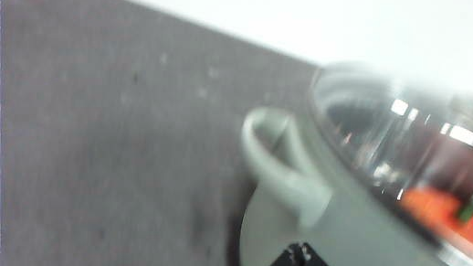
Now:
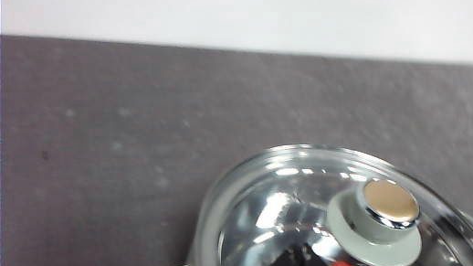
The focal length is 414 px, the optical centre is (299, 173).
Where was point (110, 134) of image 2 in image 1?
[197, 82]
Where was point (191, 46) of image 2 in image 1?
[276, 47]
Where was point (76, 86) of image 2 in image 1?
[172, 42]
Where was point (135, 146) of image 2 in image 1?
[218, 96]
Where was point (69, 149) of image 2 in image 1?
[159, 80]
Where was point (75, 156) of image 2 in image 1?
[163, 86]
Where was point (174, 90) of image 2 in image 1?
[258, 70]
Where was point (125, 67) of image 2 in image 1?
[217, 43]
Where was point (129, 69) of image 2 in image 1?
[220, 46]
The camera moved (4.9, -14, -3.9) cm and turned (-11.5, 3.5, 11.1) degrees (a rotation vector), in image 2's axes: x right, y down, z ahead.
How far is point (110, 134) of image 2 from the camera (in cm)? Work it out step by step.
Same point in image 1: (197, 82)
Lens distortion: small
Corrected for the turn = (197, 82) rotated by (11.5, -3.5, -11.1) degrees = (137, 14)
Disparity in y = 14 - 134 = -120 px
Pixels from centre = 14 - 173 = -159 px
Depth = (focal length * move down - pixels from centre * move ahead) / disparity = (414 * (-14) - (-159) * (-3.9)) / (-120) = (-5796 - 620.1) / (-120) = -6416.1 / (-120) = 53.5 cm
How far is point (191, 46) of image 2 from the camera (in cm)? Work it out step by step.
Same point in image 1: (276, 47)
Lens distortion: small
Corrected for the turn = (276, 47) rotated by (11.5, -3.5, -11.1) degrees = (213, -42)
Disparity in y = -42 - 46 = -88 px
Pixels from centre = -42 - 173 = -215 px
Depth = (focal length * move down - pixels from centre * move ahead) / disparity = (414 * (-14) - (-215) * (-3.9)) / (-88) = (-5796 - 838.5) / (-88) = -6634.5 / (-88) = 75.4 cm
